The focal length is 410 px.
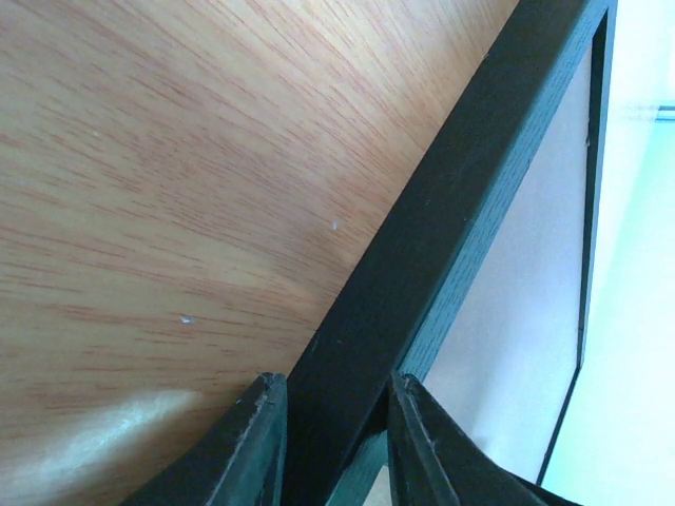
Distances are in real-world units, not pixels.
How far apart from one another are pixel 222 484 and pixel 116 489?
0.034m

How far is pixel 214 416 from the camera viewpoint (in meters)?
0.088

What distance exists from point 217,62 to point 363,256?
0.209 feet

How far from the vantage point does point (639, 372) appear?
65.8 centimetres

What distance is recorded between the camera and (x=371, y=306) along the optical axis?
0.343 ft

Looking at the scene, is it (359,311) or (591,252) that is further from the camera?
(591,252)

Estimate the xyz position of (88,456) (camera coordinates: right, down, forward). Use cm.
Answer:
(-4.1, 3.5, 6.8)

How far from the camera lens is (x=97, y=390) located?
0.067 metres

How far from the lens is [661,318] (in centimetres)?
66.1

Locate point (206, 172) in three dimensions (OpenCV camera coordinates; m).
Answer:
(-0.023, -0.014, 0.073)

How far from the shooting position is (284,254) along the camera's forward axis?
92 millimetres

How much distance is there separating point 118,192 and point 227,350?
1.56 inches

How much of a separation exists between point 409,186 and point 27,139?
9.4cm

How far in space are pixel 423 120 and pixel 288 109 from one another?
55 millimetres

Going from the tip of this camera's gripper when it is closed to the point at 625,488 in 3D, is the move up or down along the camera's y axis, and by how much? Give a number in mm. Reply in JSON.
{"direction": "down", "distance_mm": 334}

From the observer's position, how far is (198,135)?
0.070 metres

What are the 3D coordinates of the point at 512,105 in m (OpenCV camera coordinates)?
(0.053, -0.043, 0.122)

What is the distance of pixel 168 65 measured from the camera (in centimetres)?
6.3

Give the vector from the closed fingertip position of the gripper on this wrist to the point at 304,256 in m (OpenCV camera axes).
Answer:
(-0.008, -0.032, 0.002)

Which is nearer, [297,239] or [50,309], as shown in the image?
[50,309]

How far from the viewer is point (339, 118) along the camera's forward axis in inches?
3.75

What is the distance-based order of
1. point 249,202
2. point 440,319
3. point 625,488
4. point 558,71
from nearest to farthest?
1. point 249,202
2. point 440,319
3. point 558,71
4. point 625,488

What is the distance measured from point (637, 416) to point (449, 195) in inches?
29.54

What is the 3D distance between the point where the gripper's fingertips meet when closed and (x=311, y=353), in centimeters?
1.3

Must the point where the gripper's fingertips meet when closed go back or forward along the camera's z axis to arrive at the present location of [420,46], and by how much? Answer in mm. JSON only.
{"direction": "forward", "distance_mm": 18}

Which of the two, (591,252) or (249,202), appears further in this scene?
(591,252)

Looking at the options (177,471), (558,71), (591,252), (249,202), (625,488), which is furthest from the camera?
(625,488)
